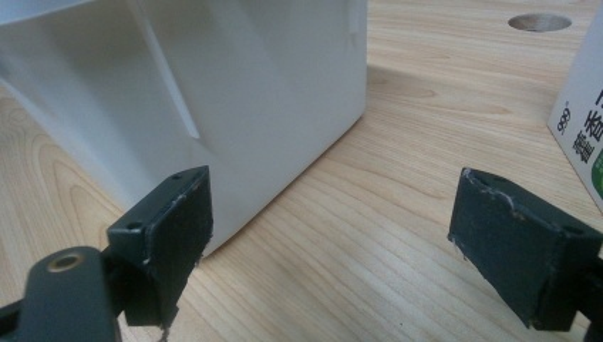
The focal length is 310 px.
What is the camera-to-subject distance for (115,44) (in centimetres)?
8.3

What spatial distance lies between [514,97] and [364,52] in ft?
0.384

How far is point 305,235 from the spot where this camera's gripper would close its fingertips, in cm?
5.0

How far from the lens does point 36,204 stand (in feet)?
0.683

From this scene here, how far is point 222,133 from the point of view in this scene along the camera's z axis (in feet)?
0.410

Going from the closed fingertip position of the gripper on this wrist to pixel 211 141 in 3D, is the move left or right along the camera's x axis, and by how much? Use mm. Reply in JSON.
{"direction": "left", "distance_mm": 44}

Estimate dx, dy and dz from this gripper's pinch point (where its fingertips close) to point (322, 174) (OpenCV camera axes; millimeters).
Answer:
(4, -6, 74)

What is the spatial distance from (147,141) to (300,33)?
8.0 centimetres

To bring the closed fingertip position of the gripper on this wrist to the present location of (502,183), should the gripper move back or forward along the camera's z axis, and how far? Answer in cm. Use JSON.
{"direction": "back", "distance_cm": 3.2}

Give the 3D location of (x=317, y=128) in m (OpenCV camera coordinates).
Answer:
(0.010, -0.024, 0.177)

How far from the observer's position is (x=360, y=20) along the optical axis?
16.5 cm

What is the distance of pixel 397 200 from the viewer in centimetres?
16.3

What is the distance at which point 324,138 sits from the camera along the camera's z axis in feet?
0.614

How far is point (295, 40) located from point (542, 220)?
112 millimetres

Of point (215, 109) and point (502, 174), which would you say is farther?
point (502, 174)

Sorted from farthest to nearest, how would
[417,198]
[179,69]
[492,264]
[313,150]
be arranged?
1. [313,150]
2. [417,198]
3. [179,69]
4. [492,264]

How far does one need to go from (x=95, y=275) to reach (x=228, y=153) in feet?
0.264

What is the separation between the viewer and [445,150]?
18.5cm

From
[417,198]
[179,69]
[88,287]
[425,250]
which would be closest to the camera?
[88,287]

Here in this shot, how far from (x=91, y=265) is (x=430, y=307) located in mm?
117

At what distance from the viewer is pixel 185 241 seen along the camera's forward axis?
0.078 metres

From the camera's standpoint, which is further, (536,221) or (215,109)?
(215,109)

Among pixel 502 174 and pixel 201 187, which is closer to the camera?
pixel 201 187

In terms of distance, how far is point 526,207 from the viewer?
0.068 m

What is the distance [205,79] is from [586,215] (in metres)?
0.176

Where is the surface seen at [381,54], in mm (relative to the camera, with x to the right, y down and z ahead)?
(78, -111, 293)

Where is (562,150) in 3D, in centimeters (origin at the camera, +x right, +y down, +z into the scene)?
(14.7, -1.2, 17.2)
